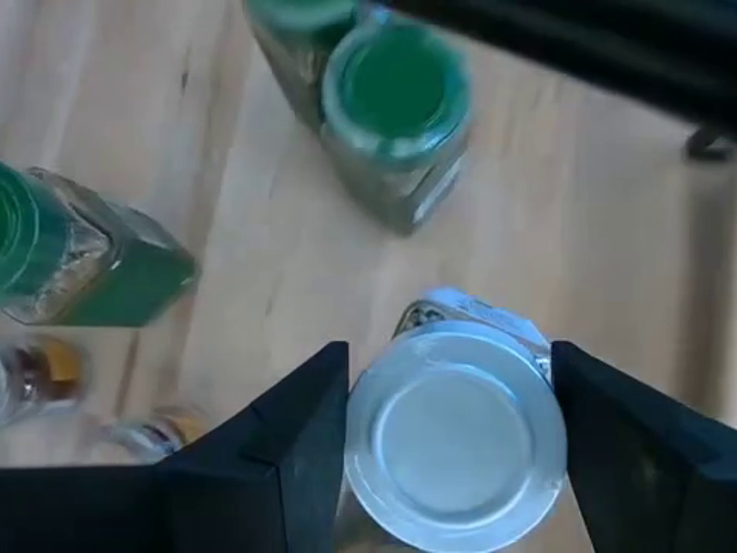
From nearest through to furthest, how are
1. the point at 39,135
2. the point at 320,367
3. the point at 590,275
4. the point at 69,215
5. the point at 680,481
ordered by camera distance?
the point at 680,481 → the point at 320,367 → the point at 69,215 → the point at 590,275 → the point at 39,135

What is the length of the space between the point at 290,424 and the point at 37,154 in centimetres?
26.9

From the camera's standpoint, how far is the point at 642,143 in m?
0.250

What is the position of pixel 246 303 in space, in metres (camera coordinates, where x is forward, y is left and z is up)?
(0.252, 0.060, -0.013)

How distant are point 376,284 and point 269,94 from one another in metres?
0.115

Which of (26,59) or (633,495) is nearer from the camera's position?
(633,495)

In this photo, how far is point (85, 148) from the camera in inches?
10.51

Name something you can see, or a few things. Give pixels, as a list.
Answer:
- small white-lidded glass spice jar [453,438]

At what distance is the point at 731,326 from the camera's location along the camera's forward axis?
0.195 metres

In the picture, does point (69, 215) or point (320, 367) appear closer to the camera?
point (320, 367)

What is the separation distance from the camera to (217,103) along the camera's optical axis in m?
0.266

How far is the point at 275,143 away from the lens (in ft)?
0.857

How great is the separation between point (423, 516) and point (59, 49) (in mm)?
304

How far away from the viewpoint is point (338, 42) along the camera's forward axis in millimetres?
159

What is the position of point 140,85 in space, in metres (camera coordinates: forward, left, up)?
(0.270, 0.120, 0.101)

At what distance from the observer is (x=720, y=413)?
0.193m

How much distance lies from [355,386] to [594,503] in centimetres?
4.6

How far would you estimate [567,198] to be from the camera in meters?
0.249
